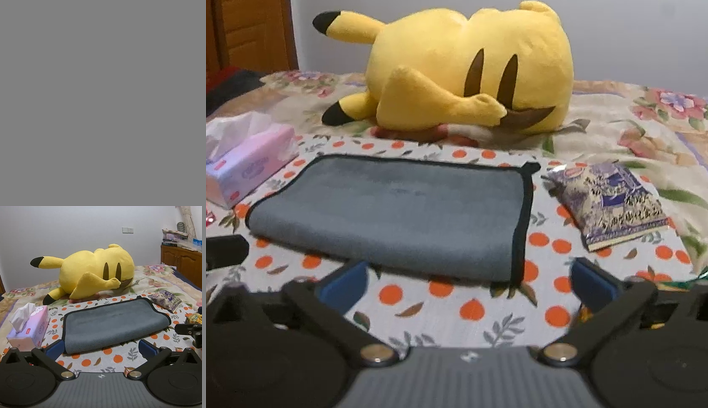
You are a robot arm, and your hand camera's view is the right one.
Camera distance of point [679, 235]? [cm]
30.3 cm
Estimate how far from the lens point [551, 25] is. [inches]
17.9 in
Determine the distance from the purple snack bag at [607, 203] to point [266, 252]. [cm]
36.9 cm
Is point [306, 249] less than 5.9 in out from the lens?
no
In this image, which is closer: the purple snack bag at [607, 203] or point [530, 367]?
point [530, 367]
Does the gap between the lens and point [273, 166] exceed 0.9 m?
no
